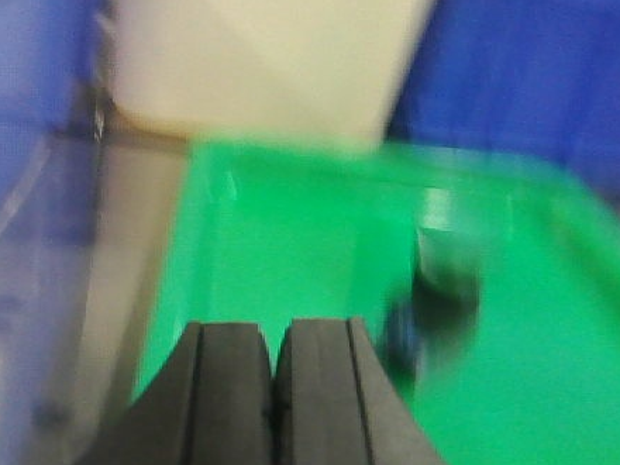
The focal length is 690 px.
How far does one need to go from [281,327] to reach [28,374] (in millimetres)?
116

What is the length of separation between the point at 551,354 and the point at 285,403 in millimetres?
297

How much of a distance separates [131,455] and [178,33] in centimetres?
44.3

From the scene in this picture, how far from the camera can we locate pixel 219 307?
344 mm

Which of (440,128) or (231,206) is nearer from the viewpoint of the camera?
(231,206)

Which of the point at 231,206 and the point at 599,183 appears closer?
the point at 231,206

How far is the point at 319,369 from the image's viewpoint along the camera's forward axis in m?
0.096

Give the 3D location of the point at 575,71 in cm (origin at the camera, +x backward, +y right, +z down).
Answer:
(-55.1, 20.7, -12.7)

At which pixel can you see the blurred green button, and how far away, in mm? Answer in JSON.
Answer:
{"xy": [447, 272], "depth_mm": 289}

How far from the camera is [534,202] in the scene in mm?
484

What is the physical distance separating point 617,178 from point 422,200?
219 mm

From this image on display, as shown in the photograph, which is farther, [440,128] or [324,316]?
[440,128]

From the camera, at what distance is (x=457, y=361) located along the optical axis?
1.057ft

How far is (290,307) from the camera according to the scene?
35.6cm

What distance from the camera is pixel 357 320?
11.1 centimetres

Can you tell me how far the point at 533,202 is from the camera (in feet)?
1.587

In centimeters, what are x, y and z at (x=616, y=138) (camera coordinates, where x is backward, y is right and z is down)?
(-58.4, 25.1, -7.8)

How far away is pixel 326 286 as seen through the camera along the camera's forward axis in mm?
380
